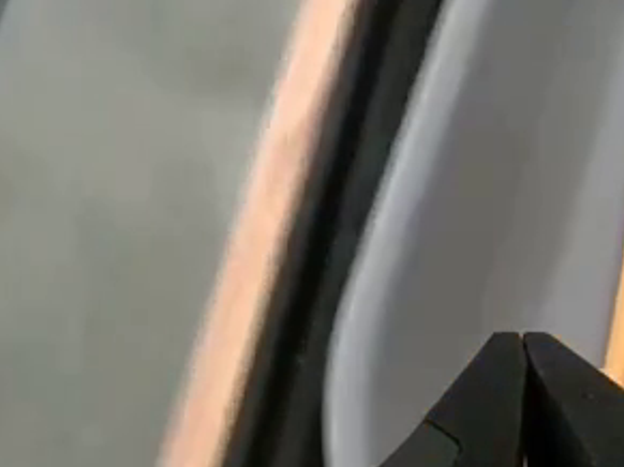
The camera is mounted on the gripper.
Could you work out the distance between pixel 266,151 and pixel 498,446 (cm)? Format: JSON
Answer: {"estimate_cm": 10.2}
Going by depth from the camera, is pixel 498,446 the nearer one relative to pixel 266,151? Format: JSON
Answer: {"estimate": true}
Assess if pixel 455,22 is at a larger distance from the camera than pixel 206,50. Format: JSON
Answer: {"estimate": false}
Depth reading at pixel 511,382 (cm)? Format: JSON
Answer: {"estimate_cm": 8.2}
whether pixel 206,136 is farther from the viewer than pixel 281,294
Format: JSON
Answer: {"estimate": true}
